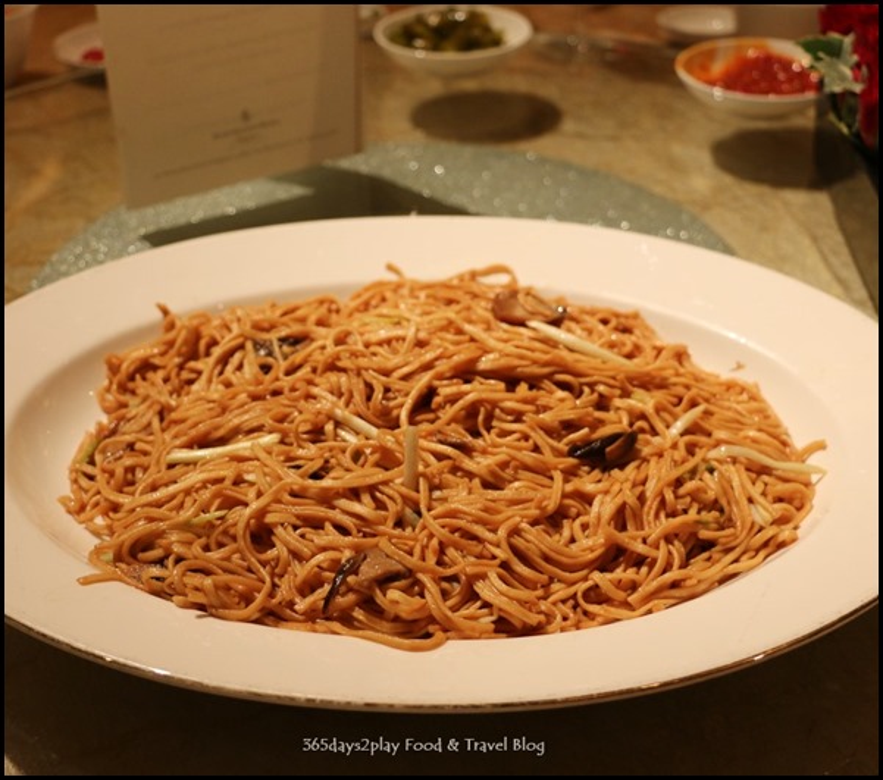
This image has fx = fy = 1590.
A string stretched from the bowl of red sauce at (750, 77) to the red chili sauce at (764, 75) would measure one centimetre.
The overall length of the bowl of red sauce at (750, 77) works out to nine centimetres.
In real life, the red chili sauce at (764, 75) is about seven centimetres long.
